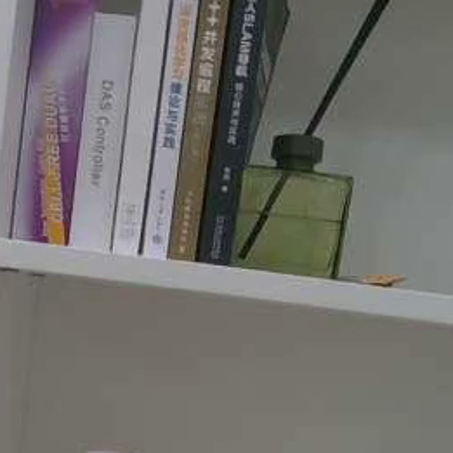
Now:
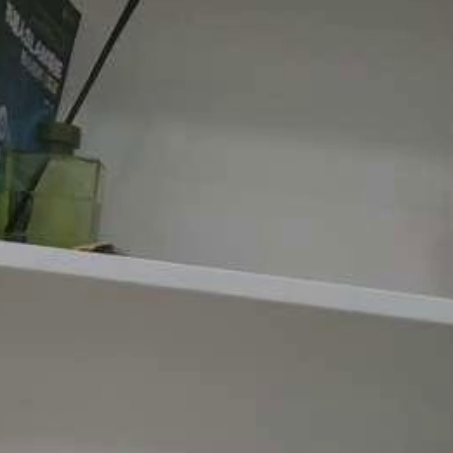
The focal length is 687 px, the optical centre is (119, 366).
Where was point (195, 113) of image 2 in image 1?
[409, 123]
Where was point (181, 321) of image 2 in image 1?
[387, 352]
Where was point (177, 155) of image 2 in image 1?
[388, 169]
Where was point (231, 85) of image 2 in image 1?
[450, 93]
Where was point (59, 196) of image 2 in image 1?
[302, 219]
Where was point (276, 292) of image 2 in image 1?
out of view
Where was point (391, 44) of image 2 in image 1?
out of view
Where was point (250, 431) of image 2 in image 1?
out of view
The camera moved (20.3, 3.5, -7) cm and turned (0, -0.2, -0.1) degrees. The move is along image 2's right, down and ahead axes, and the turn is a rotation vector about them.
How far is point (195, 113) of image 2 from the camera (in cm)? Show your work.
Same point in image 1: (409, 123)
Lens distortion: small
Corrected for the turn = (409, 123) rotated by (0, 0.2, 0.1) degrees = (412, 123)
Parallax in x = 412 − 195 = 217 px
Pixels from centre = 412 − 119 = 293 px
Depth = (focal length × move right − pixels from centre × move ahead) / parallax = (687 × 20.3 − 293 × (-7)) / 217 = (13946.1 − (-2051)) / 217 = 15997.1 / 217 = 73.7 cm
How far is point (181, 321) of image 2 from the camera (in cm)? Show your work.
Same point in image 1: (387, 352)
Lens distortion: small
Corrected for the turn = (387, 352) rotated by (0, 0.2, 0.1) degrees = (390, 352)
Parallax in x = 390 − 181 = 209 px
Pixels from centre = 390 − 119 = 271 px
Depth = (focal length × move right − pixels from centre × move ahead) / parallax = (687 × 20.3 − 271 × (-7)) / 209 = (13946.1 − (-1897)) / 209 = 15843.1 / 209 = 75.8 cm
